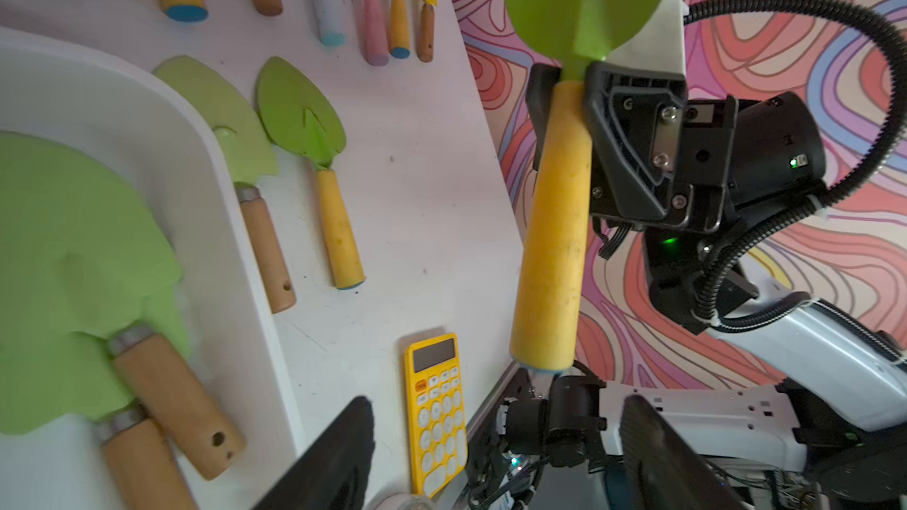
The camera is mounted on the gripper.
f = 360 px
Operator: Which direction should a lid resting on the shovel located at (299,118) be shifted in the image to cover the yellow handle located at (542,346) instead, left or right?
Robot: right
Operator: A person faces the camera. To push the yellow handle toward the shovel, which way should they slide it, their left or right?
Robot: right
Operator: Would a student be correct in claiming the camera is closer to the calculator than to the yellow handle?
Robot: no
